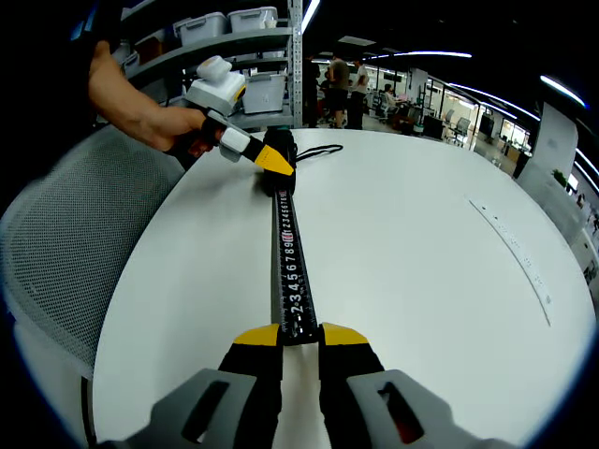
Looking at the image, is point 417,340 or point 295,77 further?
point 295,77

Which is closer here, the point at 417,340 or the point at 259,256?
the point at 417,340

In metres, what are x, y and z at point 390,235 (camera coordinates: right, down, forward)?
(0.104, 0.004, 0.218)

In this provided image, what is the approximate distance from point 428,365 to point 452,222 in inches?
8.61

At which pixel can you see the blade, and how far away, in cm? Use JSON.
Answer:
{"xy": [285, 248], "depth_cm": 17.3}

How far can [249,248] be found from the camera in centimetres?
20.4

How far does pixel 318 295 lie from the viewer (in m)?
0.16

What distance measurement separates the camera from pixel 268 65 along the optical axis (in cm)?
174.1

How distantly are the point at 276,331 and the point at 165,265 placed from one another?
0.17 meters

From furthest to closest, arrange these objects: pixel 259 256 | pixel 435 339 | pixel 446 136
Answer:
pixel 446 136 > pixel 259 256 > pixel 435 339

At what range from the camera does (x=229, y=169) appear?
1.168 feet

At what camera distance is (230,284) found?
170mm

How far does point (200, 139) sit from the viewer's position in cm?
23.3

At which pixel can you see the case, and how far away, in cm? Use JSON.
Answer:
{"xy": [284, 144], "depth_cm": 24.4}

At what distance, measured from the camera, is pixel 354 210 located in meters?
0.25

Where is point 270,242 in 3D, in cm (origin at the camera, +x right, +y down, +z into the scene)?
(-3.5, 1.2, 21.1)

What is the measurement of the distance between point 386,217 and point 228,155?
22.7 cm

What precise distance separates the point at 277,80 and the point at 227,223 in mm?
1131

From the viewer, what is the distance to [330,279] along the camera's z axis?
0.576 ft
